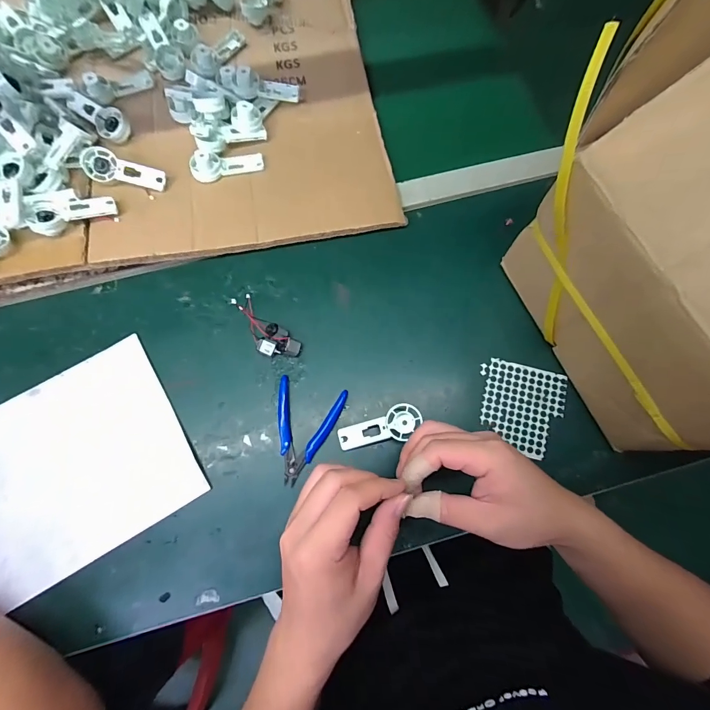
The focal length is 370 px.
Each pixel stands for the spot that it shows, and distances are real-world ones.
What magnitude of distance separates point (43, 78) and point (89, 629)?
687mm

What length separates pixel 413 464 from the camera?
1.021 feet

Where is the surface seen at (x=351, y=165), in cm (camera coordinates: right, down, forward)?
(-0.5, -25.8, 51.0)

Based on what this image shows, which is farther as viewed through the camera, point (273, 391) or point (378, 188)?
point (378, 188)

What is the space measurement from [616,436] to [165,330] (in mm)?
536

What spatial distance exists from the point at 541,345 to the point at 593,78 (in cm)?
26.8

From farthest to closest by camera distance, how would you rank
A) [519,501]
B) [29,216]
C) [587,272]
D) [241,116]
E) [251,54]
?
[251,54] > [241,116] > [29,216] > [587,272] > [519,501]

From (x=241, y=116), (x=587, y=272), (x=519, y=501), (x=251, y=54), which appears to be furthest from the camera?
(x=251, y=54)

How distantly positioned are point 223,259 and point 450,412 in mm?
343

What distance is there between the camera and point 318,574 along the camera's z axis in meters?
0.254

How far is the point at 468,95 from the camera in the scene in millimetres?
539

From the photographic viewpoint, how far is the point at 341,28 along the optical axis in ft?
1.922

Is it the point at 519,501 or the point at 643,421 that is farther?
the point at 643,421

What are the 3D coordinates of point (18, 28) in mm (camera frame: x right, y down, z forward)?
(-471, -457, 522)

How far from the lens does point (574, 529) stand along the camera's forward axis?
0.970ft

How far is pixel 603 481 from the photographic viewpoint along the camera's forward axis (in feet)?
1.411

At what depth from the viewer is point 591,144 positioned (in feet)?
1.001

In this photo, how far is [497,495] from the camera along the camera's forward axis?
292 millimetres

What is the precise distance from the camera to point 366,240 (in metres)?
0.491

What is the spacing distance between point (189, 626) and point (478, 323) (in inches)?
35.61

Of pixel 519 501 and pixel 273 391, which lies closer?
pixel 519 501

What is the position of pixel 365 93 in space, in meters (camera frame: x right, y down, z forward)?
(0.016, -0.392, 0.560)

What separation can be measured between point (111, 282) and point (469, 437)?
0.465 m
